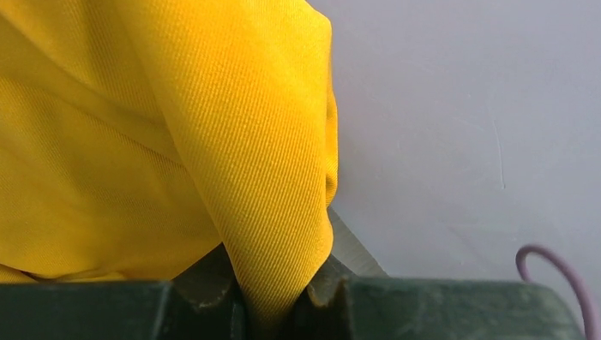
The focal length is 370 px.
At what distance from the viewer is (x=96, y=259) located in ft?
0.475

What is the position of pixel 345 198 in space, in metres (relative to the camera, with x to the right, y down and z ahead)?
(0.104, 0.066, 0.867)

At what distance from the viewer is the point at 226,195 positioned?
0.265ft

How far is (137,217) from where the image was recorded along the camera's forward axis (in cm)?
13.9

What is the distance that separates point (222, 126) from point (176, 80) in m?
0.014

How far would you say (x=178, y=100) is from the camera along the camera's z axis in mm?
79

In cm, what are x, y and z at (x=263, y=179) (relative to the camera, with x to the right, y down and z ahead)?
(-0.8, 0.2, 8.2)

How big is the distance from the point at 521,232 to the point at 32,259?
27.00 inches

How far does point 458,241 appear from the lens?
71.2 centimetres

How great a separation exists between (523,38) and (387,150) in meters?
0.291

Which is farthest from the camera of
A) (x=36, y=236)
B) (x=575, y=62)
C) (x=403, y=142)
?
(x=403, y=142)

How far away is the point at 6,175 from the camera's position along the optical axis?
0.135 meters

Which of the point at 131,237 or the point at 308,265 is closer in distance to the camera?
the point at 308,265

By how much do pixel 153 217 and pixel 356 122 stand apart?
682 mm

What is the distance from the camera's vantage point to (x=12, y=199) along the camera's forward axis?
5.38 inches

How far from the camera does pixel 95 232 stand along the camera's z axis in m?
0.143

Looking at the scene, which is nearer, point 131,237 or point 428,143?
point 131,237

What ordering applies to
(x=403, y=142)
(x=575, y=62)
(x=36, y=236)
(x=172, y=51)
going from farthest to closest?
(x=403, y=142) → (x=575, y=62) → (x=36, y=236) → (x=172, y=51)

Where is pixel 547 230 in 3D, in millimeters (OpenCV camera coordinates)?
(390, 97, 603)

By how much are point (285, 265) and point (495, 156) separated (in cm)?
63.1

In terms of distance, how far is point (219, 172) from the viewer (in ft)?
0.263

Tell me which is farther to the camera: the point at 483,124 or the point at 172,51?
the point at 483,124

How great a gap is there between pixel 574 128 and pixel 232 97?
61.1cm
